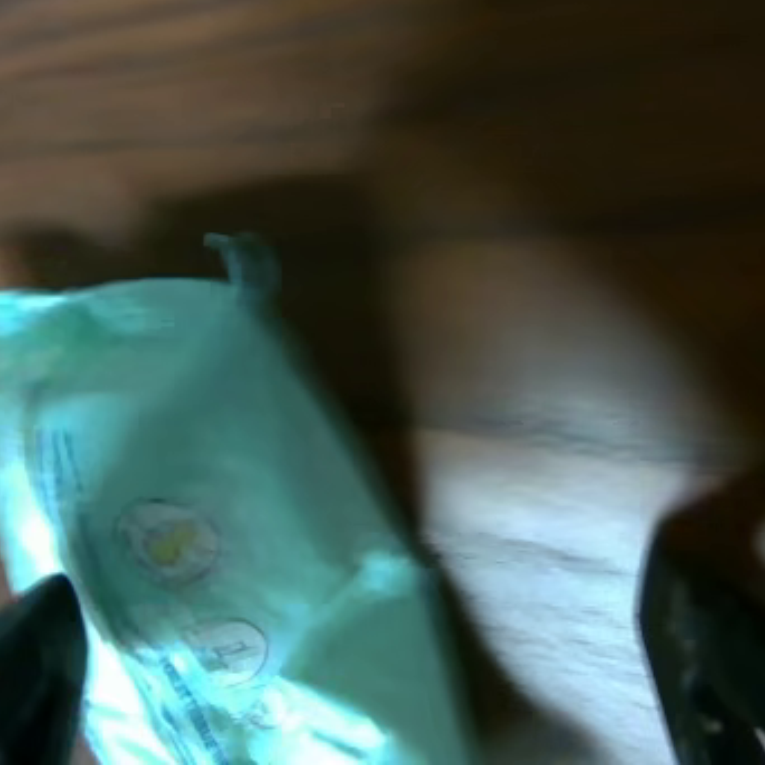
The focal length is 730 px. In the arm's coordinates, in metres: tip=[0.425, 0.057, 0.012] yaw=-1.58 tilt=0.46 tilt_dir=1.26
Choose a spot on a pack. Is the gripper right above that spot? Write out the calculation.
Pack: pixel (175, 517)
Where the gripper would land: (377, 584)
Offset right in the image: about -0.025 m
Offset up in the image: about 0.011 m
Image right, in the arm's axes = (cos(yaw), sin(yaw)) = (cos(-1.58), sin(-1.58)) = (-0.009, -1.000)
Image up, in the arm's axes = (-sin(yaw), cos(yaw)) = (1.000, -0.009)
Move = offset right * image right + offset up * image up = -0.025 * (-0.009, -1.000) + 0.011 * (1.000, -0.009) = (0.011, 0.025) m
Goal = tip + move = (0.425, 0.057) + (0.011, 0.025) = (0.436, 0.082) m
Distance to move = sqrt(0.011^2 + 0.025^2) = 0.027 m
Lined up (within 0.02 m)? 0.027 >= 0.02, so no
